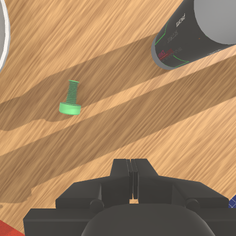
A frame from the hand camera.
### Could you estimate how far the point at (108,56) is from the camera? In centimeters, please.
The depth is 16.3 centimeters.

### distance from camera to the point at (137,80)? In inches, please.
Close to 6.6 inches.

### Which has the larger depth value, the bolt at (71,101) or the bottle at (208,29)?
The bolt is farther.

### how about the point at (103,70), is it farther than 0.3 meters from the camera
nope

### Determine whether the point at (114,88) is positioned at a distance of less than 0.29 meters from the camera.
yep

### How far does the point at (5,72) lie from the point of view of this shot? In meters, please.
Its depth is about 0.159 meters.

